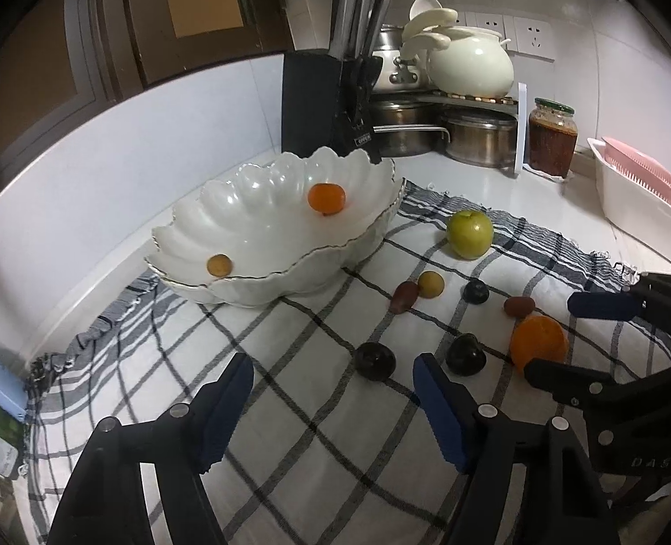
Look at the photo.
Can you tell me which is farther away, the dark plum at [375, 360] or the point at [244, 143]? The farther one is the point at [244, 143].
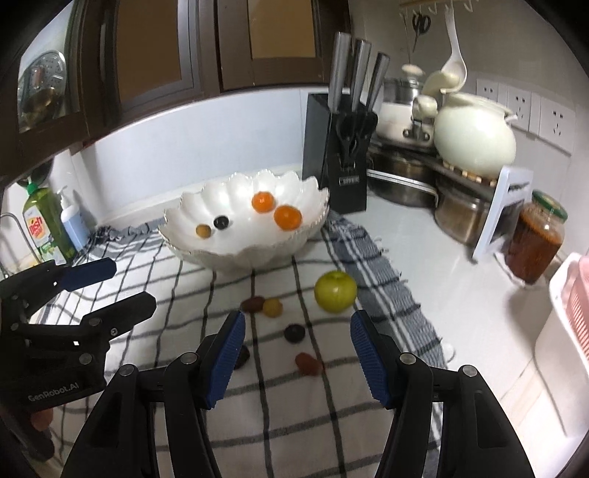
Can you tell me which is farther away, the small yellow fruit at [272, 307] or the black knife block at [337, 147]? The farther one is the black knife block.
